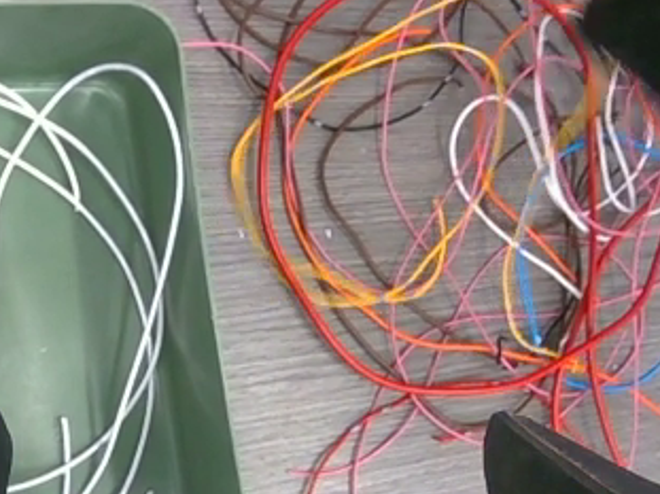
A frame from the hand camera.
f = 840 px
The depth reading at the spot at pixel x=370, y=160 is 33 cm.
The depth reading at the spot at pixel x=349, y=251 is 32 cm.
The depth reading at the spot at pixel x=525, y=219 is 35 cm.
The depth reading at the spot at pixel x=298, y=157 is 31 cm.
